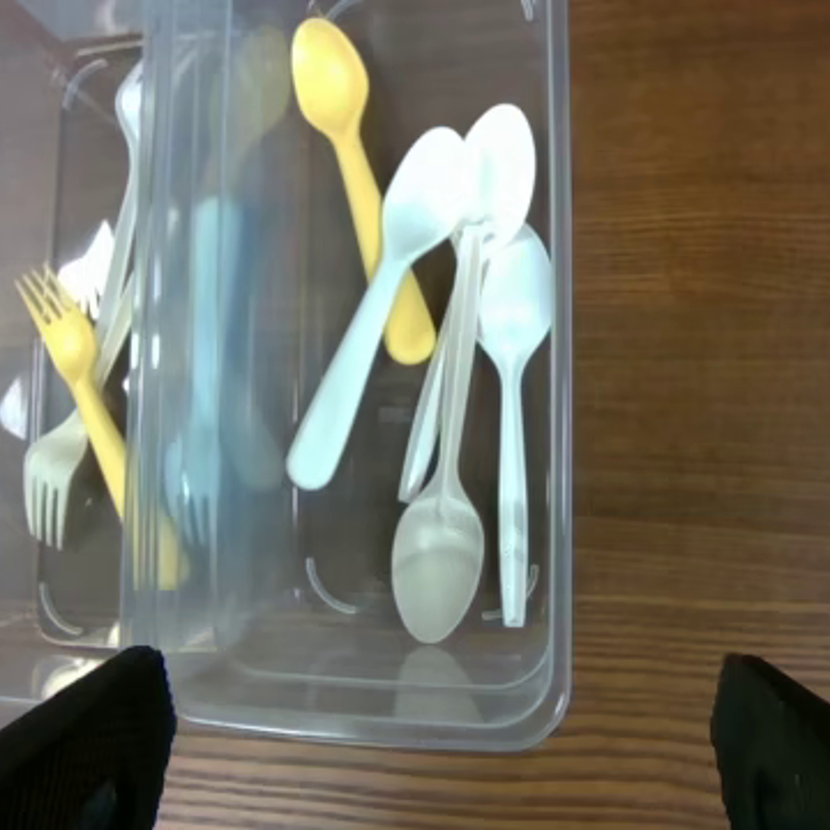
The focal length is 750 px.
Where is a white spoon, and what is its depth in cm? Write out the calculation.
Pixel: (425, 208)
Opposite edges: (290, 474), (459, 136)
Size in the image = √((459 - 290)² + (474 - 136)²) = 378 px
Real size ≈ 15.8 cm
Distance = focal length · real size / size in the image = 750 · 15.8 / 378 = 31.3 cm
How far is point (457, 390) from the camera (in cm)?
30.7
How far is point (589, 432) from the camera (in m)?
0.308
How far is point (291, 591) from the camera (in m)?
0.328
